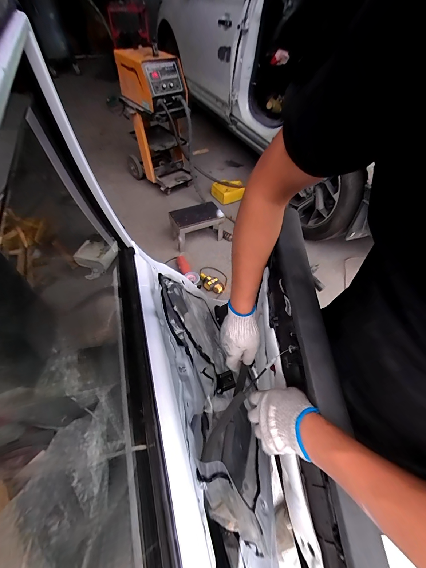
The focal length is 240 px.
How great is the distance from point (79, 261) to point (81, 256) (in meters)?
0.040

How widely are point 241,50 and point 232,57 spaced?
0.079m

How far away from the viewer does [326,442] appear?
0.278m

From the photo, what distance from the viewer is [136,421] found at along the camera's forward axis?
380 millimetres

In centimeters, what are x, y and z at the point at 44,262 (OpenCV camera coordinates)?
(-106.1, -13.5, 154.7)

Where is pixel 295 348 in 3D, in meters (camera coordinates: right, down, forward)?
(0.160, 0.125, 0.474)

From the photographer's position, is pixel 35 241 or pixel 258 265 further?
pixel 35 241

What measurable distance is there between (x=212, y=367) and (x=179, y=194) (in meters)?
1.686

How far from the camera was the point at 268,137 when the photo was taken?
7.489 feet

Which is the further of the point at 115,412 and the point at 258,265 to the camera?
the point at 258,265

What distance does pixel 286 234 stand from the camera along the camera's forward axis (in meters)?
0.424

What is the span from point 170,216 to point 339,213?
3.356ft

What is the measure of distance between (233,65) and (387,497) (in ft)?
8.289

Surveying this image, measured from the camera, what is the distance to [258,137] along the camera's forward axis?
2.252 meters

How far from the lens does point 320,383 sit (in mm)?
343

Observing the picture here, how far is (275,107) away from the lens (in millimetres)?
2067

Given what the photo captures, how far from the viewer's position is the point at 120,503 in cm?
34.2

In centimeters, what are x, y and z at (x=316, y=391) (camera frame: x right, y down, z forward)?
(14.5, 15.0, 34.1)

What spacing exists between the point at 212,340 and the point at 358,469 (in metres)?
0.559

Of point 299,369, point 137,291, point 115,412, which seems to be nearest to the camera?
point 115,412

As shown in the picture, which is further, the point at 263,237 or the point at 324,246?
the point at 324,246

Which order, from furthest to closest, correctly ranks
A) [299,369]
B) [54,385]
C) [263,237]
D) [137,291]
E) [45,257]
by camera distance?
[45,257] → [137,291] → [299,369] → [263,237] → [54,385]

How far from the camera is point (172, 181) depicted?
2028mm
